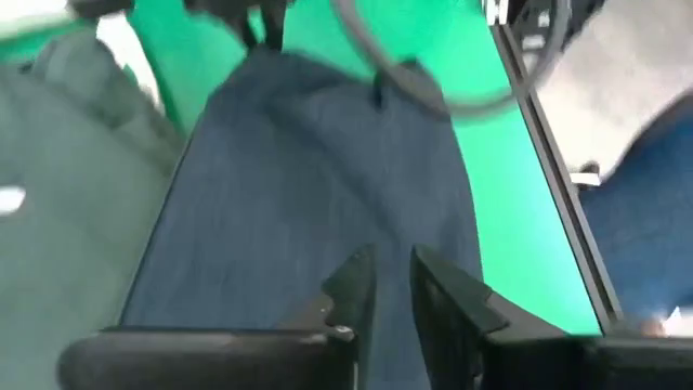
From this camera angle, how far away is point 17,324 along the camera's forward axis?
0.156 m

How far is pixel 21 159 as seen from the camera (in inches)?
7.14

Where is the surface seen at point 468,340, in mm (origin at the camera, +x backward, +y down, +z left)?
(-61, 25, -21)

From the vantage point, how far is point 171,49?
0.312m

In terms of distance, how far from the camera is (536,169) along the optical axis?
0.286m

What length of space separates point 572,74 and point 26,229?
60.14 inches

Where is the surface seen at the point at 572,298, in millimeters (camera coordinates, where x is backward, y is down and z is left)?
(-254, 73, -163)

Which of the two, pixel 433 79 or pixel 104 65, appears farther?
pixel 433 79

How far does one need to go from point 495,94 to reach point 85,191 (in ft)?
1.012

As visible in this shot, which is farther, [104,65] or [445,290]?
[104,65]

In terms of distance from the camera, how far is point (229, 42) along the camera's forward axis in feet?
1.036

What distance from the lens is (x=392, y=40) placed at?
1.058 feet

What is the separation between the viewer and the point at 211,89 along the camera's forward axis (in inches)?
11.80

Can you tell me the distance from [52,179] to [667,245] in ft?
1.761

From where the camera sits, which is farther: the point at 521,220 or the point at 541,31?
the point at 541,31

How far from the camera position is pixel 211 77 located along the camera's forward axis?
303mm

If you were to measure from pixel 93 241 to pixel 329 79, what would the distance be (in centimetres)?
18.6

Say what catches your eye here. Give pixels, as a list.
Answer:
- denim (303,163)
